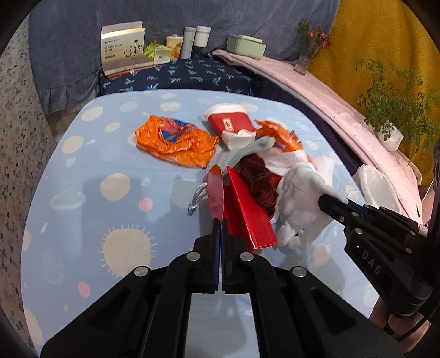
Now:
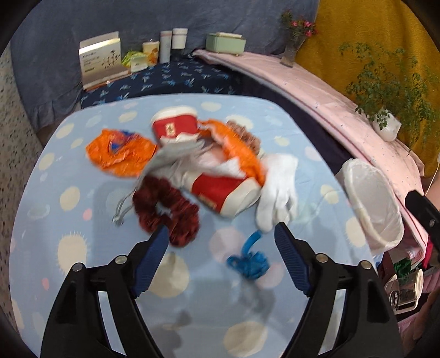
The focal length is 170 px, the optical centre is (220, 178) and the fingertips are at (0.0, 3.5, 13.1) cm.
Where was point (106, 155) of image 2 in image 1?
[159, 142]
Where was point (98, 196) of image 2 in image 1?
[157, 185]
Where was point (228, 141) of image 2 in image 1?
[292, 142]
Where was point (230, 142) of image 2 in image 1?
[293, 143]
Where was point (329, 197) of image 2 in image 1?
[351, 195]
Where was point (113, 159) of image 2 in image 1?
[175, 147]
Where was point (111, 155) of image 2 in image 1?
[165, 143]
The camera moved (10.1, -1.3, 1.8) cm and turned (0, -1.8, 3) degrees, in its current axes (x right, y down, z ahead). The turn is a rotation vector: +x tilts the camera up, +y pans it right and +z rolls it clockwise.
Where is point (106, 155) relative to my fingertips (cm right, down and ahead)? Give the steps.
Match in image 1: (159, 142)
Lens distortion: too large to triangulate
Estimated depth: about 23.5 cm
Right of the camera: about -19.2 cm
Down from the camera: about -3.8 cm
From the fingertips = (right, down, depth) - fingertips = (-19.2, -3.8, 23.5) - (0.0, 3.5, 13.1) = (-19.2, -7.3, 10.4) cm
Is that point where the fingertips would close? no
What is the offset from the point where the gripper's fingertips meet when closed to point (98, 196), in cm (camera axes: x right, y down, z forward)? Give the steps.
Match in image 1: (157, 185)
Lens distortion: too large to triangulate
Estimated depth: about 20.0 cm
Right of the camera: about -17.8 cm
Down from the camera: about 2.6 cm
From the fingertips = (right, down, depth) - fingertips = (-17.8, 2.6, 20.0) - (0.0, 3.5, 13.1) = (-17.8, -0.9, 6.9) cm
Is that point where the fingertips would close? no
